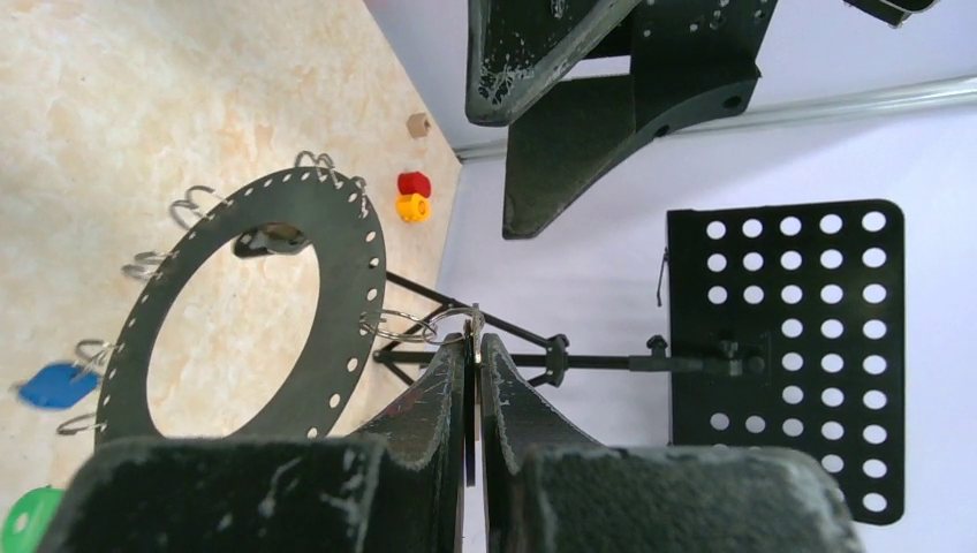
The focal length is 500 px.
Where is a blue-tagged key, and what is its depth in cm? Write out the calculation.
Location: (66, 380)
Edge pixels: (45, 366), (71, 405)
Span in pixels = √((71 - 45)² + (405 - 366)²) = 47 px
Physical span ≈ 3.5 cm
Depth = focal length × physical span / span in pixels = 500 × 3.5 / 47 = 37.2 cm
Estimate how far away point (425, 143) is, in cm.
93.2
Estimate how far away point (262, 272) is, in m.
0.56
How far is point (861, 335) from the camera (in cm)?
59.3
